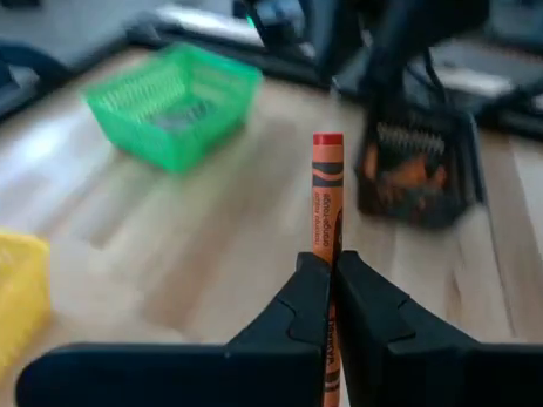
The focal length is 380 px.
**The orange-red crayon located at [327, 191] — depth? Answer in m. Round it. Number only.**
0.10

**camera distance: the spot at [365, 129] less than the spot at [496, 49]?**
yep

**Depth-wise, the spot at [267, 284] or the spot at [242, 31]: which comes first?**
spot at [267, 284]

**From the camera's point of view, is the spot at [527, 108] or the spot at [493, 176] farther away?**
spot at [527, 108]

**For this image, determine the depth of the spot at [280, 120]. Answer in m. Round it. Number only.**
0.46

